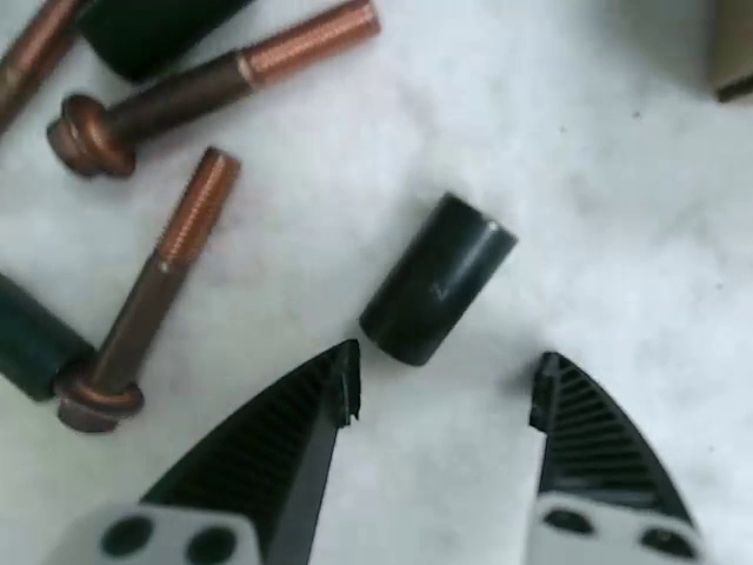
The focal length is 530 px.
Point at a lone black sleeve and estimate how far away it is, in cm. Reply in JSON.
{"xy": [437, 278], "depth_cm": 11.7}
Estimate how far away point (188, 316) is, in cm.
13.9
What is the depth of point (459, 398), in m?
0.134
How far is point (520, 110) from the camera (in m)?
0.117
